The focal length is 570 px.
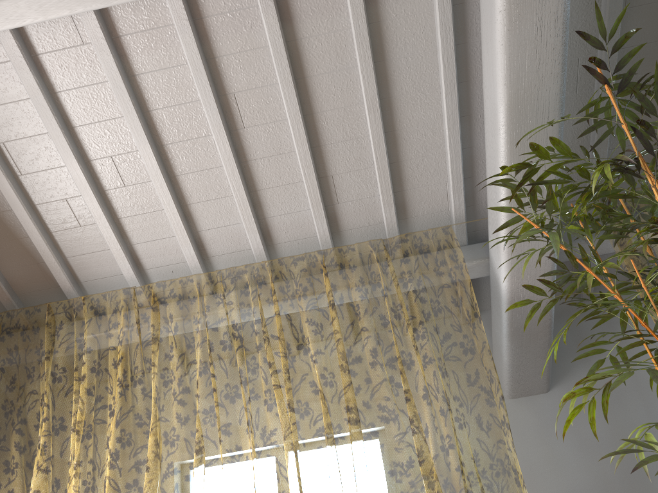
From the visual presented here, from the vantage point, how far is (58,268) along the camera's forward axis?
3.61 metres

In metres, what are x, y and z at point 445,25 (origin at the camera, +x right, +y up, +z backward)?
(0.59, 1.12, -2.88)

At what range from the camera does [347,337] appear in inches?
441

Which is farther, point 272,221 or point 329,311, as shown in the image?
point 329,311

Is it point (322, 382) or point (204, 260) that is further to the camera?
point (322, 382)

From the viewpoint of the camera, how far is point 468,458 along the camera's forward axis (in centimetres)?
918

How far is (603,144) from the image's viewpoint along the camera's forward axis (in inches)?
131

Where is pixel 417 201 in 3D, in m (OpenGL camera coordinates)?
(0.55, 0.28, -3.55)

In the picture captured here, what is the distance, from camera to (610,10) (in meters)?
2.89

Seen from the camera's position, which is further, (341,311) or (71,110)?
(341,311)

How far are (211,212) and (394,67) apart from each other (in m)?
1.40

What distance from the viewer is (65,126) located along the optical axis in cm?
312

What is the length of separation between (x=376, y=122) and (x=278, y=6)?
2.61 ft

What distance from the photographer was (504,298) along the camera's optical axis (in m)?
3.32

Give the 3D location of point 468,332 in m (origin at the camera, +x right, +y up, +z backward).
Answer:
(2.46, -1.52, -10.09)

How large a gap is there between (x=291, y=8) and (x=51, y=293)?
2434mm

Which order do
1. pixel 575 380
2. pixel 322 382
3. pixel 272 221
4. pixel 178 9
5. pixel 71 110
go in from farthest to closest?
1. pixel 322 382
2. pixel 575 380
3. pixel 272 221
4. pixel 71 110
5. pixel 178 9

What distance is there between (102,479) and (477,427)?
7.20 meters

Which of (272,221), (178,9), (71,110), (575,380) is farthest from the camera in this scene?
(575,380)

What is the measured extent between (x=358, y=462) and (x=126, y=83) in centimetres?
1539

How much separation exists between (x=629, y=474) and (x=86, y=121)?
3.84 m

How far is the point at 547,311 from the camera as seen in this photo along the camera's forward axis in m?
2.13

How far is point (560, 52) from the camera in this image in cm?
248
